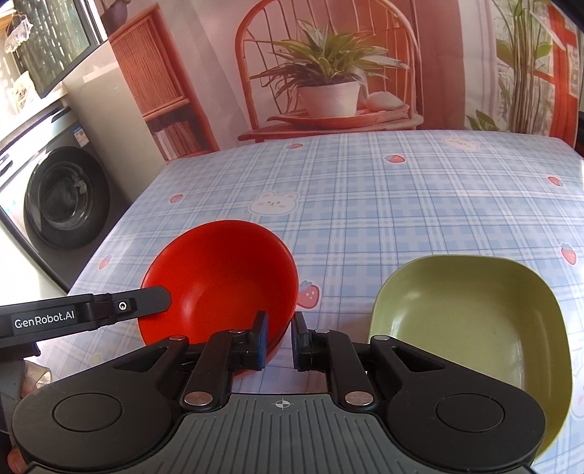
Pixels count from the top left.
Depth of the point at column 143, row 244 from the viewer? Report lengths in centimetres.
Around 37.2 cm
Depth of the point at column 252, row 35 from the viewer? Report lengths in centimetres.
Around 45.9 cm
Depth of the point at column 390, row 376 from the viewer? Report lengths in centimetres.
Around 6.7 cm
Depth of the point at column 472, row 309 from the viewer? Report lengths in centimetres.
Around 16.8 cm
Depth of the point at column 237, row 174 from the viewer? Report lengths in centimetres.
Around 44.1 cm
